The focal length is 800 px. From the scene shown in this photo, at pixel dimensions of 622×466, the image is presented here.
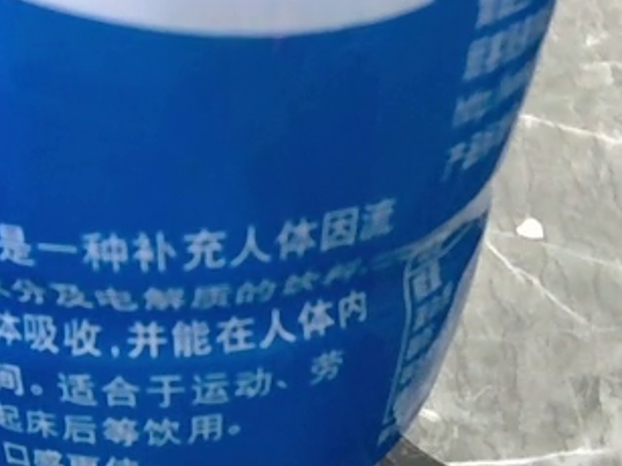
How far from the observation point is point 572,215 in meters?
0.312

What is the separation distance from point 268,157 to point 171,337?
13mm

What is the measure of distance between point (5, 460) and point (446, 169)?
3.7cm

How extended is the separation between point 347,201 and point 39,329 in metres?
0.021

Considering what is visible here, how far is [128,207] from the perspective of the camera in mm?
47

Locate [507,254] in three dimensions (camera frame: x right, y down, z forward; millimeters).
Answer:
(72, 9, 310)

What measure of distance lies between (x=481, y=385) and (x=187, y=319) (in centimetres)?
25.1

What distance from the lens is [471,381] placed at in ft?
0.944

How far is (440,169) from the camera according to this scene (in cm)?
5.5

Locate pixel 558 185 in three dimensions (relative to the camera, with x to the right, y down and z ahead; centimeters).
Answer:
(9.3, -1.7, 32.0)

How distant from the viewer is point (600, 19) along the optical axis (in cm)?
35.5

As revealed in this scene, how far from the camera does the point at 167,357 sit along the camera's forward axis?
0.050 metres

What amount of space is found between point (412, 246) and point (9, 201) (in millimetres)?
27

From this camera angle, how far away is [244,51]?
0.045m

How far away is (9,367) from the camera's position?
51 millimetres

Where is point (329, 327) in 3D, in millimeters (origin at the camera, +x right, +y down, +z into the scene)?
(1, 6, 53)

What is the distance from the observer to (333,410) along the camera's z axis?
58 mm

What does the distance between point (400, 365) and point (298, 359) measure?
0.49 inches
